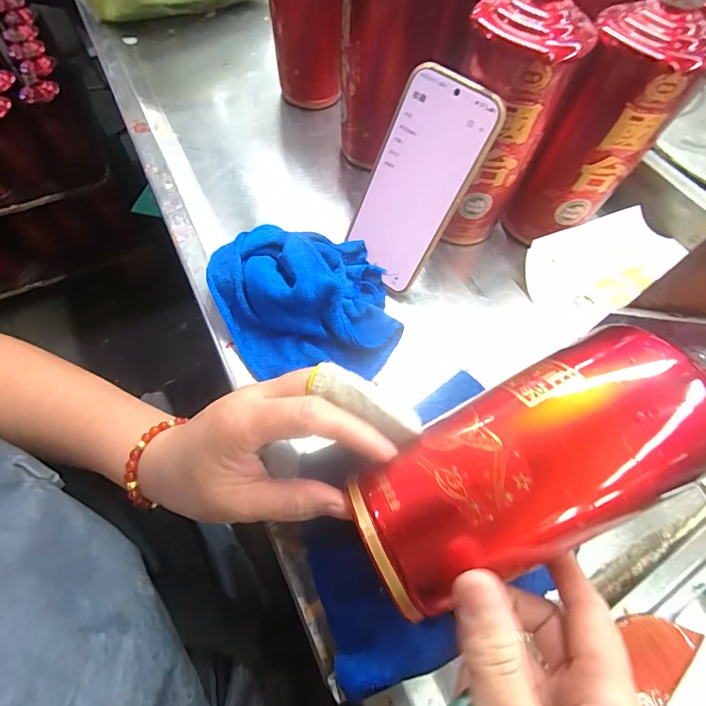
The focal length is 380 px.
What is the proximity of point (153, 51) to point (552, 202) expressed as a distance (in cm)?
56.4

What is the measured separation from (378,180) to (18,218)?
99.3 cm

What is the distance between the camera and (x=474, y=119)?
0.859 feet

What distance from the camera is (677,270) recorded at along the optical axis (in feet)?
0.677

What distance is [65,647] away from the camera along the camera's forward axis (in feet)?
0.547

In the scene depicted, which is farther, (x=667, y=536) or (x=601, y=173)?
(x=601, y=173)

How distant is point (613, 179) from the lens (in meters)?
0.304

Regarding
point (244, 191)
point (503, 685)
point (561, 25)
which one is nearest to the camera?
point (503, 685)

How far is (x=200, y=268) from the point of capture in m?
0.348

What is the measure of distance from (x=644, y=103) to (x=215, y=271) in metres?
0.321

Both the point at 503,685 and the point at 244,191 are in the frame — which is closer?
the point at 503,685

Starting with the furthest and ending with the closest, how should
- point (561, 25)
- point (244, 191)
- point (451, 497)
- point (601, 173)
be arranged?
point (244, 191)
point (601, 173)
point (561, 25)
point (451, 497)

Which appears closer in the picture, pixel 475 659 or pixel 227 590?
pixel 475 659

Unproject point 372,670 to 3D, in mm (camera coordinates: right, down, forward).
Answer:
(9, 149, 178)

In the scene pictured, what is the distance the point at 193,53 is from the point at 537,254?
539 mm

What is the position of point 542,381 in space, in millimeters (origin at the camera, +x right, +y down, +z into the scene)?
(90, 14, 182)

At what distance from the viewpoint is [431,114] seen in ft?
0.907

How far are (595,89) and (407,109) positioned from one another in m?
0.134

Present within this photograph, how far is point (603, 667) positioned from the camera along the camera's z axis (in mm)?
146

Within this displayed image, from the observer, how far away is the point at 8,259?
962 millimetres

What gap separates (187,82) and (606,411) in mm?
627

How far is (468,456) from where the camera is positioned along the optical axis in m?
0.170

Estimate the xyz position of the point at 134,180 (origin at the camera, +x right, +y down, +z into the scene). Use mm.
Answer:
(-560, -441, 983)
